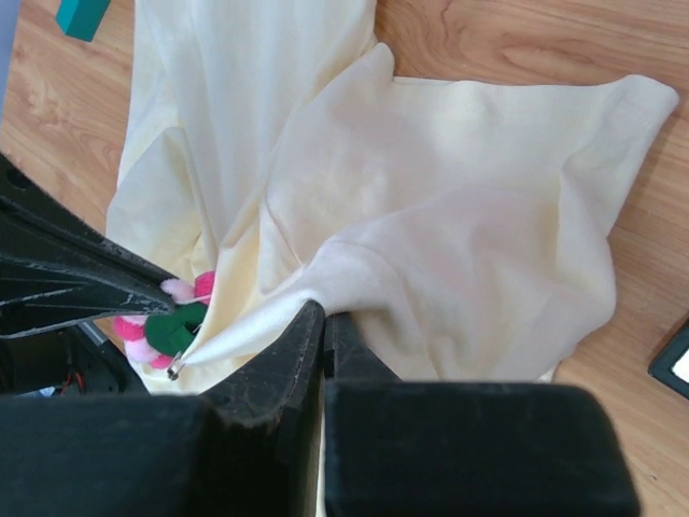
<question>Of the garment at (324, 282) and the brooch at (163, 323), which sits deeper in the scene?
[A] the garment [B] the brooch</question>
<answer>[B] the brooch</answer>
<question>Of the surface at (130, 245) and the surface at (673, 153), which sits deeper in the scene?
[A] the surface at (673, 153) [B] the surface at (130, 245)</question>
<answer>[B] the surface at (130, 245)</answer>
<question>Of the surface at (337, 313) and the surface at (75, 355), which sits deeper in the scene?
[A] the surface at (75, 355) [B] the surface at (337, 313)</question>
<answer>[A] the surface at (75, 355)</answer>
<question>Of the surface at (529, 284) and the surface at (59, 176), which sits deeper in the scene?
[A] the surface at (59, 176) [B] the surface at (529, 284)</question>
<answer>[A] the surface at (59, 176)</answer>
